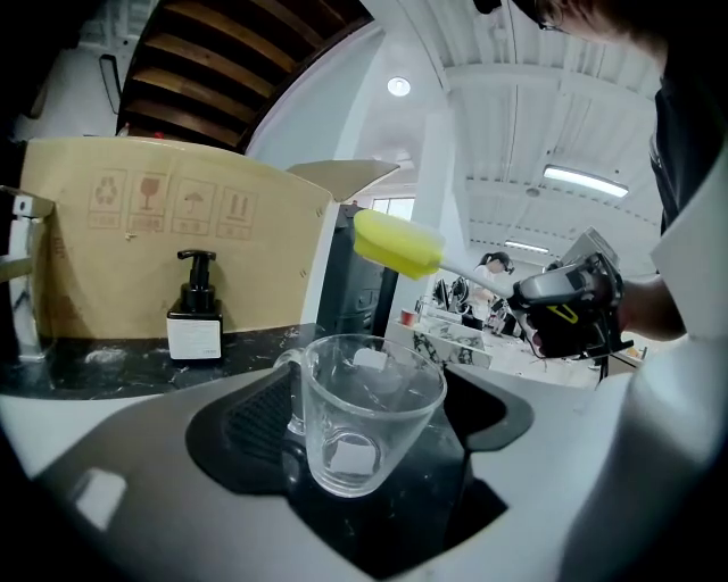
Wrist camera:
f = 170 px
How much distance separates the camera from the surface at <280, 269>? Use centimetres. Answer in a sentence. From the lens, the surface at <280, 269> is about 28.5 cm away.
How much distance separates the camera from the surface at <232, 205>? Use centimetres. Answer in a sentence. From the lens, the surface at <232, 205> is about 18.5 cm away.
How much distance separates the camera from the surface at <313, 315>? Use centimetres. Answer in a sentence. From the lens, the surface at <313, 315> is about 67.0 cm away.
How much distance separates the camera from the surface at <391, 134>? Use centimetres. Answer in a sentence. From the lens, the surface at <391, 134> is about 269.8 cm away.
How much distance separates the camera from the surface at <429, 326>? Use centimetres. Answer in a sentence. From the lens, the surface at <429, 326> is about 106.0 cm away.
